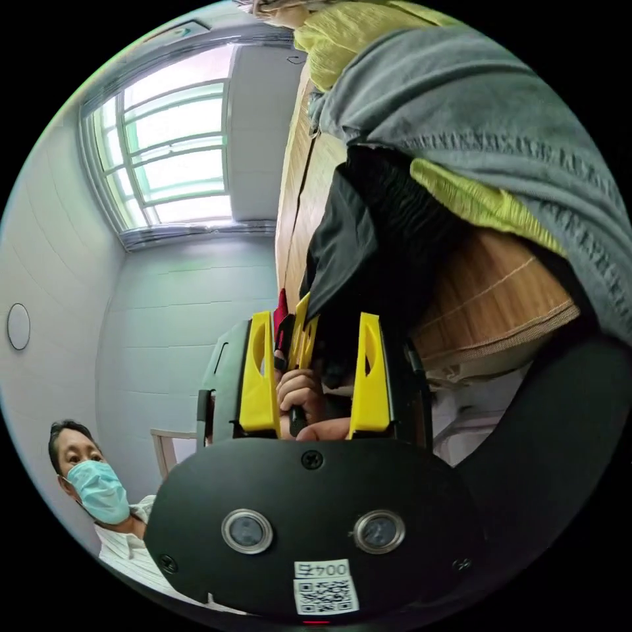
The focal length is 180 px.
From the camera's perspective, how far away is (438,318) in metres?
0.162

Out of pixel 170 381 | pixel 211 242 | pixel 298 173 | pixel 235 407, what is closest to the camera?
pixel 235 407

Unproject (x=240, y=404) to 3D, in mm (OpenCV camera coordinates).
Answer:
(-31, 33, 64)

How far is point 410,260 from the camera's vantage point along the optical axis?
14.4cm

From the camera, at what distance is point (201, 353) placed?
1.958 meters

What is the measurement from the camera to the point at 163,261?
2152mm

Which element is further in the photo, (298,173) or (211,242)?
(211,242)

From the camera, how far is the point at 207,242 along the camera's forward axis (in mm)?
2453

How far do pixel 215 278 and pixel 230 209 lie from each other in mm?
1099

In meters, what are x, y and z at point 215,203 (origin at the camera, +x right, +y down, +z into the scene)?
(-1.537, -1.726, 2.141)

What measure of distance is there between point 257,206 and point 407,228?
8.989 ft

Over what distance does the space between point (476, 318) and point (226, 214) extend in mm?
3239

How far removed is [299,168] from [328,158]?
0.436m

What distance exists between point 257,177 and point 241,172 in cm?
21.6

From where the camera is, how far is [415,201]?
0.120 metres

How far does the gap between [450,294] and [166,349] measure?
270.4 centimetres

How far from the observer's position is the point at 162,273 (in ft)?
6.870

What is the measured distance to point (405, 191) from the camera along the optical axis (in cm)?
13.1

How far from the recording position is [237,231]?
2.462 m

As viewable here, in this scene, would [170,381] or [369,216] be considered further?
[170,381]

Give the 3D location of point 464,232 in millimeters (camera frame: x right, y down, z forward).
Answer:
(114, -69, 107)

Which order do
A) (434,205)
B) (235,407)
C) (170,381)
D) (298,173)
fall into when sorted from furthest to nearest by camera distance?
(170,381)
(298,173)
(434,205)
(235,407)

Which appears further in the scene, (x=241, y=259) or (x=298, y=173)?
(x=241, y=259)
